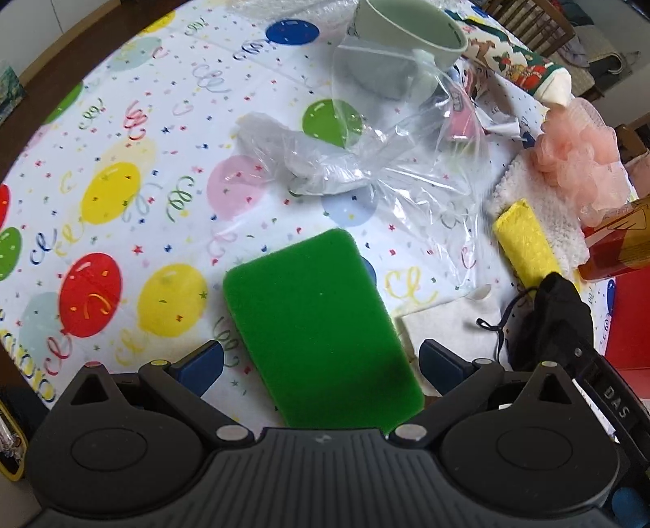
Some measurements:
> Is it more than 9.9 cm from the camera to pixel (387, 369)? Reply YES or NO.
YES.
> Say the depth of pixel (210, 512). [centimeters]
3.6 cm.
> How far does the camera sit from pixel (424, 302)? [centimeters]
18.8 cm.
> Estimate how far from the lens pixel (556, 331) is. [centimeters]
17.6 cm.
